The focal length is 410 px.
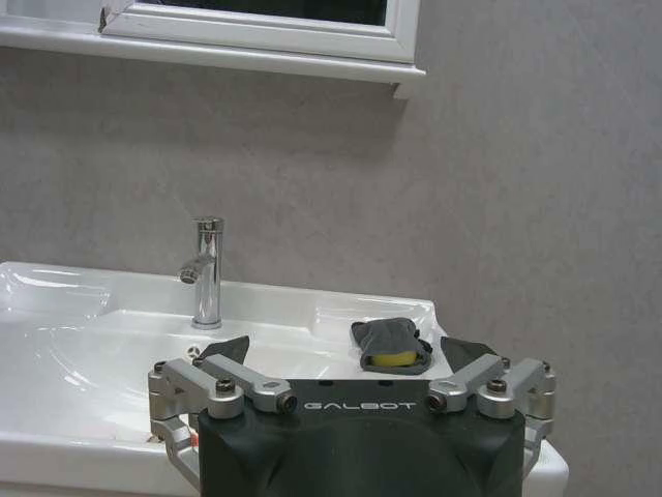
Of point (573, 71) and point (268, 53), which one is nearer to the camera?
point (268, 53)

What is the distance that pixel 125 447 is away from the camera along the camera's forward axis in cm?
30.4

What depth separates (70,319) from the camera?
2.244ft

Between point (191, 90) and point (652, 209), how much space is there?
0.876 meters

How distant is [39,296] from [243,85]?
0.524 m

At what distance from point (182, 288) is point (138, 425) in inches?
9.53

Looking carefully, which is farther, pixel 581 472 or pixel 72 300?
pixel 581 472

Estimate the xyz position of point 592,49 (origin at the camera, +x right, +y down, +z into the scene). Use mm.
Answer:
(478, -360, 714)

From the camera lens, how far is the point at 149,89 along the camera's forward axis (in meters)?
0.731

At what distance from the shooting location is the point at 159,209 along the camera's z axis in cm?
75.4

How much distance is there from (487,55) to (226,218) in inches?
21.96

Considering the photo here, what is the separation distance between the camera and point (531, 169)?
741mm

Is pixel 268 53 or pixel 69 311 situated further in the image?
pixel 69 311

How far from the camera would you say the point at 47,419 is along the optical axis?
54.2 centimetres

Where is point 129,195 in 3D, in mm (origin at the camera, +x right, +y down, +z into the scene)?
(-362, -105, 752)

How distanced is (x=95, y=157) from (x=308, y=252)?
0.431m

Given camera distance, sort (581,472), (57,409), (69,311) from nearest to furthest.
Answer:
(57,409) → (69,311) → (581,472)

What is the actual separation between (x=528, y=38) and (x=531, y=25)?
0.91 inches

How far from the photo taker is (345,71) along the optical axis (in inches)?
24.70

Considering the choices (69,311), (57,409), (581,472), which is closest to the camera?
(57,409)

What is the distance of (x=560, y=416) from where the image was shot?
789 millimetres

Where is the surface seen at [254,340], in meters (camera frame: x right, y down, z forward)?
(-0.116, 0.148, 0.675)

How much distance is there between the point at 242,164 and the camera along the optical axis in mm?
744
